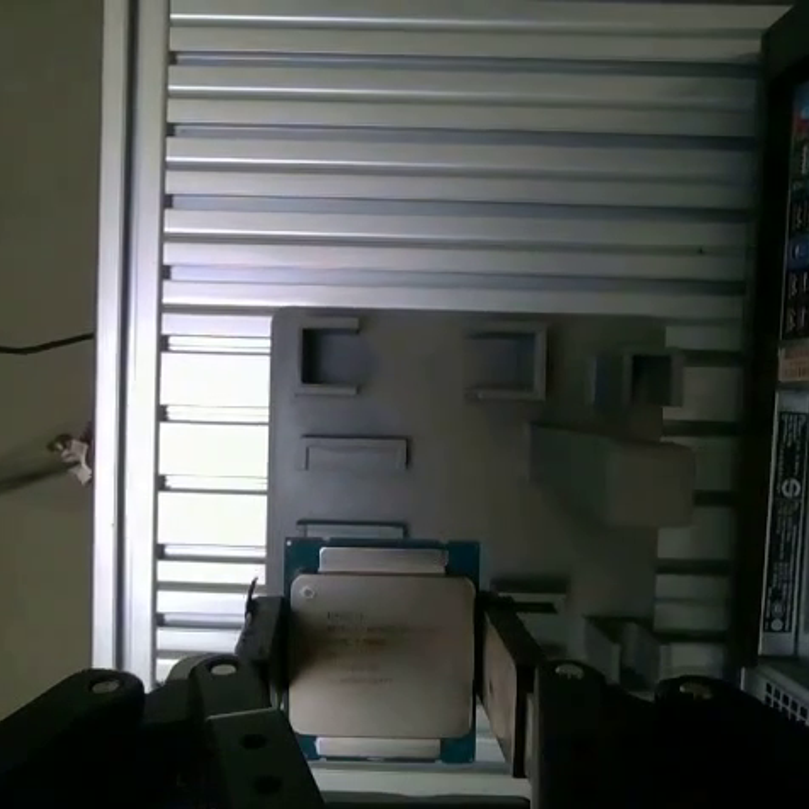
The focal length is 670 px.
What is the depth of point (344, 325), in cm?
33.3
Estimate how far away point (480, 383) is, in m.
0.370
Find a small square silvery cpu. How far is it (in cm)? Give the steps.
Pixel: (381, 633)
Opposite edges: (377, 758), (382, 540)
Apparent size = sqrt((382 - 377)^2 + (758 - 540)^2) = 218 px
Actual size ≈ 5.1 cm
Distance from the camera = focal length * actual size / apparent size = 670 * 5.1 / 218 = 15.7 cm
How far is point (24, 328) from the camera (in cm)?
122.6
